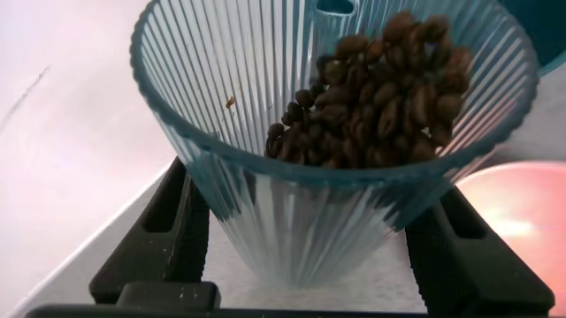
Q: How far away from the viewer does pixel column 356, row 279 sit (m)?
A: About 0.304 metres from the camera.
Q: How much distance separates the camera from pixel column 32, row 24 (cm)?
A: It's roughly 23.1 centimetres from the lens.
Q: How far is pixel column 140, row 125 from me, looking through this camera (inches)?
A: About 14.7 inches.
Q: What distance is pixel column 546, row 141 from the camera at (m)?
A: Looks like 0.249 metres.
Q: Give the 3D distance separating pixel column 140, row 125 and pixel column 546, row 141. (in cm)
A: They're about 43.6 centimetres apart.
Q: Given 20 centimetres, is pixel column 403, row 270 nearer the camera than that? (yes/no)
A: no
